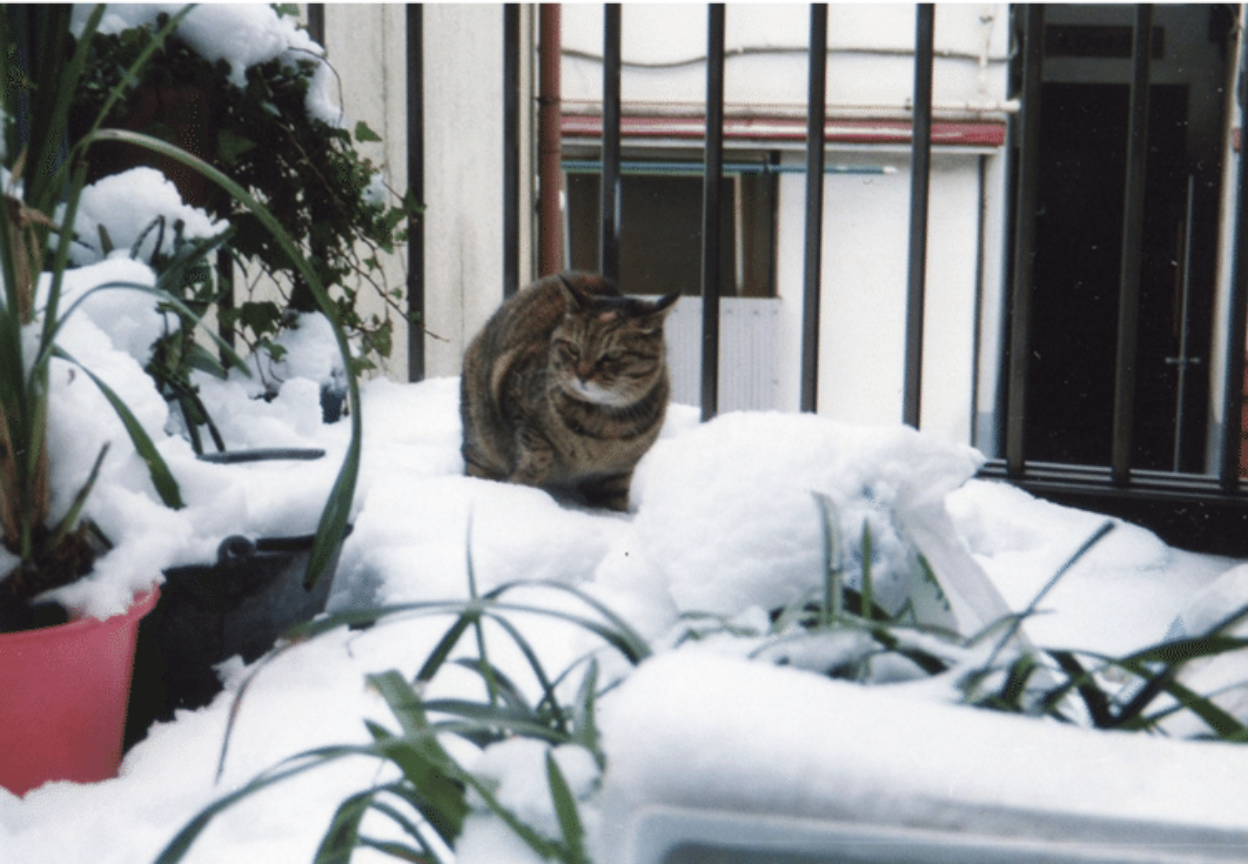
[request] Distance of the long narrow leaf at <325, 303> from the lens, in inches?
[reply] The long narrow leaf at <325, 303> sits about 50.6 inches away.
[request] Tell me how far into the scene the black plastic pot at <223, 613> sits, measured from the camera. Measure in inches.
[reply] Around 63.3 inches.
